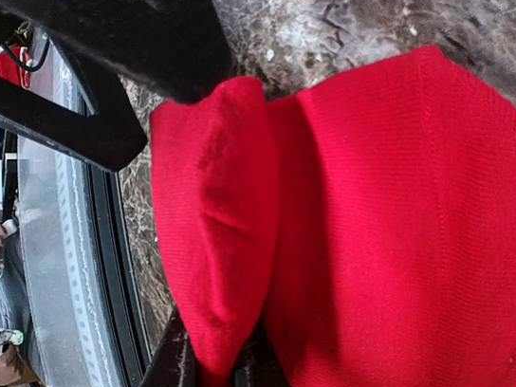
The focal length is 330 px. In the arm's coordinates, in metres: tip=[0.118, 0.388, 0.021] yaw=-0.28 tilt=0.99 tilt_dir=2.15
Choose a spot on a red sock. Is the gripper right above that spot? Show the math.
Red sock: pixel (374, 240)
Spot straight below the gripper: (251, 306)
Error right in the picture ≈ 0.035 m
Error up in the picture ≈ 0.023 m
Picture right, in the arm's axes = (cos(yaw), sin(yaw)) = (cos(-0.28), sin(-0.28)) = (0.961, -0.276)
Picture up, in the arm's axes = (-sin(yaw), cos(yaw)) = (0.276, 0.961)
Move = error right × picture right + error up × picture up = 0.035 × (0.961, -0.276) + 0.023 × (0.276, 0.961) = (0.040, 0.012) m
Goal = tip + move = (0.118, 0.388) + (0.040, 0.012) = (0.158, 0.400) m
Distance to move = √(0.040² + 0.012²) = 0.042 m
Lined up (within 0.02 m)? 0.042 ≥ 0.02, so no
